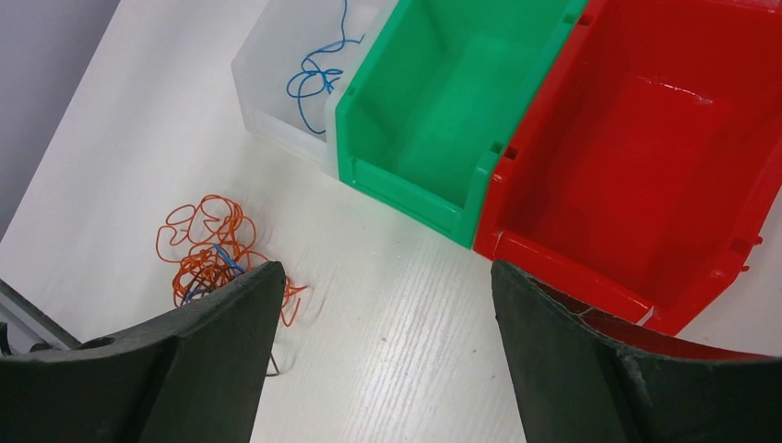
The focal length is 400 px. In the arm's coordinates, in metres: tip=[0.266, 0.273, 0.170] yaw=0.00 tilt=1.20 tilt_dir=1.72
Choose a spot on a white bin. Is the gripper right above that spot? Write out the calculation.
White bin: pixel (297, 27)
Going straight down, the gripper lands at: (467, 303)
Offset right in the image ≈ -0.129 m
Offset up in the image ≈ 0.246 m
Image right, in the arm's axes = (cos(yaw), sin(yaw)) = (cos(0.00), sin(0.00)) = (1.000, 0.000)
Image up, in the arm's axes = (-sin(yaw), cos(yaw)) = (0.000, 1.000)
Move = offset right × image right + offset up × image up = -0.129 × (1.000, 0.000) + 0.246 × (0.000, 1.000) = (-0.129, 0.246) m
New position = tip + move = (0.266, 0.273) + (-0.129, 0.246) = (0.137, 0.519) m
Distance to move = √((-0.129)² + 0.246²) = 0.278 m
Lined up (within 0.02 m)? 0.278 ≥ 0.02, so no
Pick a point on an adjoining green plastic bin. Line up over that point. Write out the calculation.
Adjoining green plastic bin: pixel (444, 87)
Going straight down, the gripper lands at: (467, 303)
Offset right in the image ≈ -0.008 m
Offset up in the image ≈ 0.180 m
Image right, in the arm's axes = (cos(yaw), sin(yaw)) = (cos(0.00), sin(0.00)) = (1.000, 0.000)
Image up, in the arm's axes = (-sin(yaw), cos(yaw)) = (0.000, 1.000)
Move = offset right × image right + offset up × image up = -0.008 × (1.000, 0.000) + 0.180 × (0.000, 1.000) = (-0.008, 0.180) m
New position = tip + move = (0.266, 0.273) + (-0.008, 0.180) = (0.258, 0.453) m
Distance to move = √((-0.008)² + 0.180²) = 0.180 m
Already lined up (within 0.02 m)? 0.180 ≥ 0.02, so no
